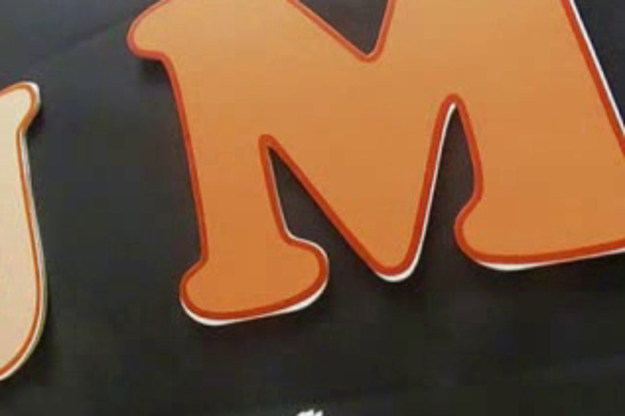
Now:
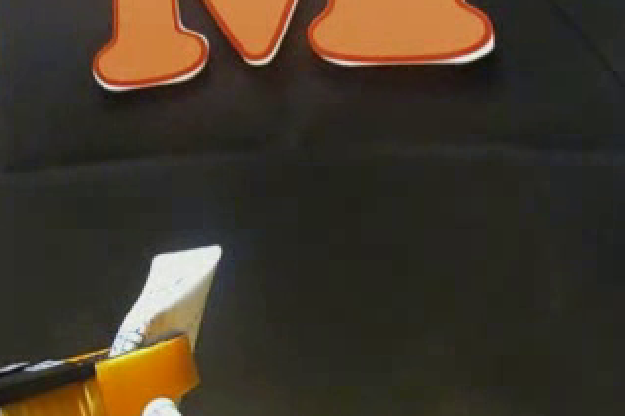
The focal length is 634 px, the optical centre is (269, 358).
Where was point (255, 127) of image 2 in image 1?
[400, 363]
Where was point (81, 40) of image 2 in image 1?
[160, 258]
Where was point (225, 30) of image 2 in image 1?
[347, 235]
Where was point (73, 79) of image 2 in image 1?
[157, 310]
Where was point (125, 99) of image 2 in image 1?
[228, 336]
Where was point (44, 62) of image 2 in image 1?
[115, 285]
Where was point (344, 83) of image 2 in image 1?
[506, 292]
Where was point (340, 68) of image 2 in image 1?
[502, 273]
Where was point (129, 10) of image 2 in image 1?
[216, 216]
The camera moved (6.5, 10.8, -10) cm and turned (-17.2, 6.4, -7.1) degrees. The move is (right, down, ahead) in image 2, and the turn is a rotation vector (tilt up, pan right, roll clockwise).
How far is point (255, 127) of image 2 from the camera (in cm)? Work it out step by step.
Match in image 1: (400, 363)
Lens distortion: too large to triangulate
Depth by eye ≈ 51.6 cm
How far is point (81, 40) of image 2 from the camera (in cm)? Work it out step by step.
Match in image 1: (160, 258)
Lens distortion: too large to triangulate
Depth by eye ≈ 52.4 cm
